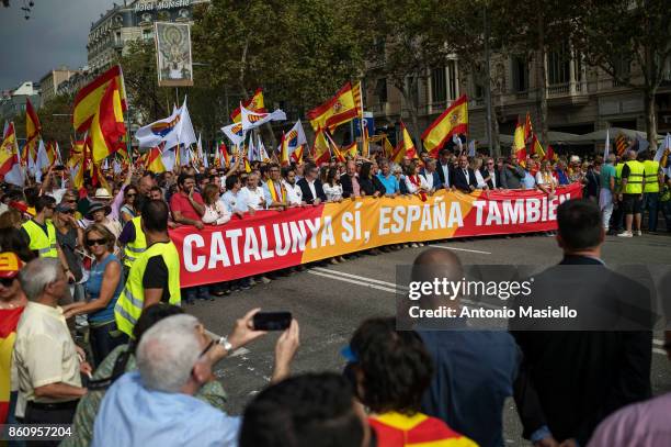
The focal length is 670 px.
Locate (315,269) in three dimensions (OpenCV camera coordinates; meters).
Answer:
(-0.34, 0.78, 11.38)

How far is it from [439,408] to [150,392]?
108cm

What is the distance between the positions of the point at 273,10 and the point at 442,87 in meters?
16.1

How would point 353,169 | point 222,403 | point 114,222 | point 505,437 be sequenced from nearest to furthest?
point 222,403 → point 505,437 → point 114,222 → point 353,169

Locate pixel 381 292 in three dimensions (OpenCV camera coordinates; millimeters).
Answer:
(627, 953, 9273)

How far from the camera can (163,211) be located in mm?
4848

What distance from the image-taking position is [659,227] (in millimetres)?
15703

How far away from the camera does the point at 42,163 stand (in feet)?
59.4

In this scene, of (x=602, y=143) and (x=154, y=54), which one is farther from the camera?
(x=154, y=54)

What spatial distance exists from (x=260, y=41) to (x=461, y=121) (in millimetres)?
25171

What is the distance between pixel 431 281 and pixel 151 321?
1.37 meters

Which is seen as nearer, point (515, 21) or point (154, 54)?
point (515, 21)

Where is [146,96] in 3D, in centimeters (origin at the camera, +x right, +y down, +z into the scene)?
(-1561, -1050, 5550)

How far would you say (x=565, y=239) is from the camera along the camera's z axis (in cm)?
307

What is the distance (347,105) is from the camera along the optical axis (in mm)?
16625

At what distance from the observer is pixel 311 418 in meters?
1.69

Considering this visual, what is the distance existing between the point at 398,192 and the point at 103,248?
337 inches

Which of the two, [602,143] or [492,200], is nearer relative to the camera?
[492,200]

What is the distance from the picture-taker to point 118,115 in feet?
35.6

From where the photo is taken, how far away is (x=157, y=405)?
232cm

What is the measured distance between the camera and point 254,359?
6551mm

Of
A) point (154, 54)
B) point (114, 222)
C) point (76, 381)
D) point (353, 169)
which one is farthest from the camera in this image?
point (154, 54)

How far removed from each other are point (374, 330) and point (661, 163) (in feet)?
52.3
